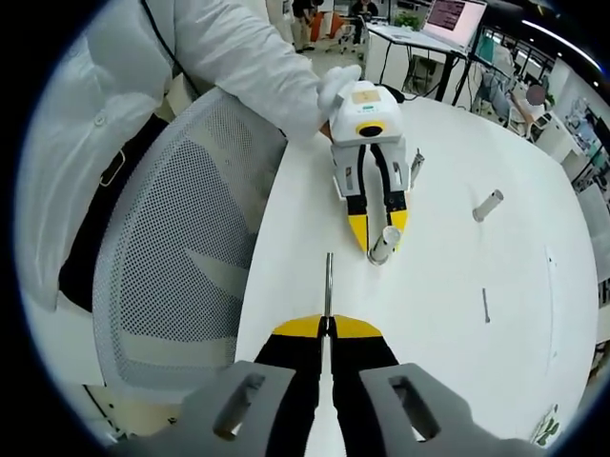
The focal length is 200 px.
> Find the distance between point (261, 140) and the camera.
It's 300 mm away.
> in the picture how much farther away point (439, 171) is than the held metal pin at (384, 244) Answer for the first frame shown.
Depth difference is 112 mm.
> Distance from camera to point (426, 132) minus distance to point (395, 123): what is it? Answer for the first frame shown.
200 mm farther.
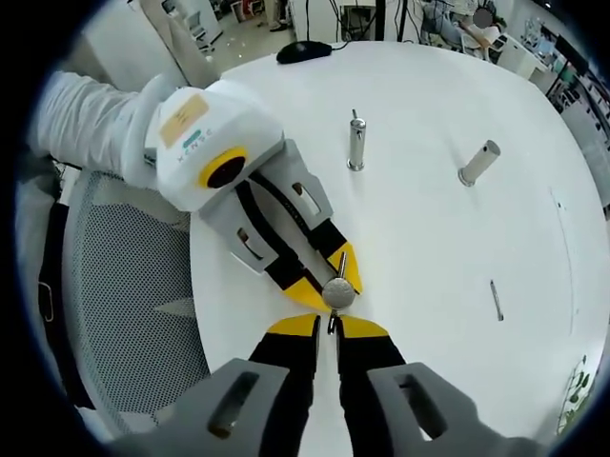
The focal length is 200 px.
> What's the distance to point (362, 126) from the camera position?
About 146 mm.
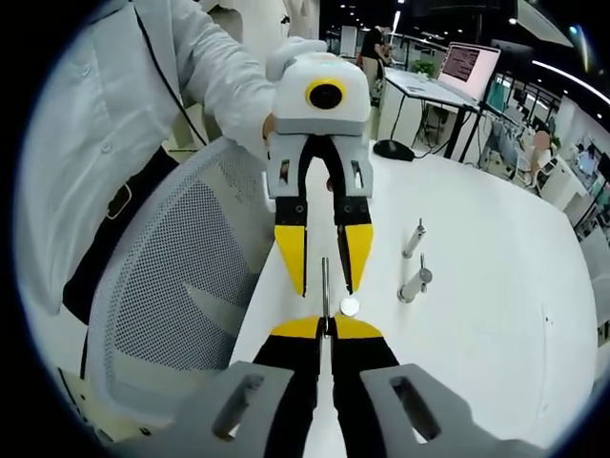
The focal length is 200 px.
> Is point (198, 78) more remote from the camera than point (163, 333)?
yep
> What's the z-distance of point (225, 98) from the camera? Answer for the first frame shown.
Point (225, 98) sits about 228 mm away.
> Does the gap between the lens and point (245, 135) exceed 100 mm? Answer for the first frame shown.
yep
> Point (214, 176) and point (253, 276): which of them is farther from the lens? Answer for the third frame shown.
Point (253, 276) sits farther back.
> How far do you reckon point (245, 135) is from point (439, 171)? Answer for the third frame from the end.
Straight line: 334 mm.
